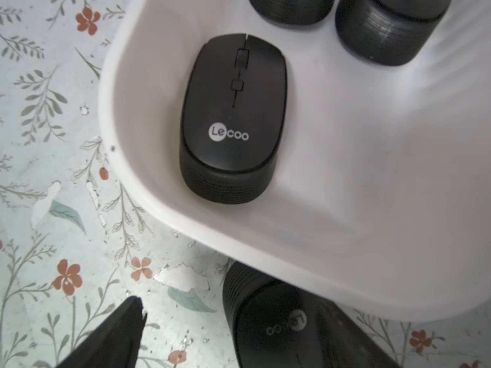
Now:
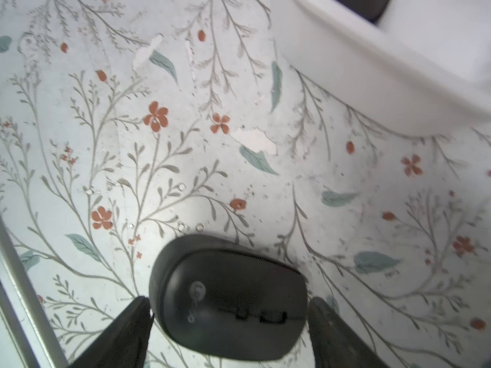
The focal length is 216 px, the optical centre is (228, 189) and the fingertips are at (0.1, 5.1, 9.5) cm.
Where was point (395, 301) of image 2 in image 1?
out of view
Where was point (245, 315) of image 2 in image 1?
out of view
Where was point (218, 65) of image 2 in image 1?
[127, 203]
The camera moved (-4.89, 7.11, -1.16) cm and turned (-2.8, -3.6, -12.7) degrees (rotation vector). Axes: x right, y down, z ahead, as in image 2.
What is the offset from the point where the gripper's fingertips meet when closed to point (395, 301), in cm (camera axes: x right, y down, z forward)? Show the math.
Match in image 1: out of view, so can't triangulate
Depth by eye ≈ 14.2 cm
Right of the camera ≈ 11.0 cm
Down from the camera ≈ 7.0 cm
From the fingertips = (right, down, depth) − fingertips = (11.0, 7.0, 14.2) − (0.1, 5.1, 9.5) = (10.9, 1.9, 4.7) cm
Between the fingers? no
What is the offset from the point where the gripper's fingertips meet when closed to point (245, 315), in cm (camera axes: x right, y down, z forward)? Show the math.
Match in image 1: out of view, so can't triangulate
Depth by eye ≈ 11.9 cm
Right of the camera ≈ 0.9 cm
Down from the camera ≈ 6.5 cm
From the fingertips = (right, down, depth) − fingertips = (0.9, 6.5, 11.9) − (0.1, 5.1, 9.5) = (0.8, 1.4, 2.4) cm
Between the fingers? no
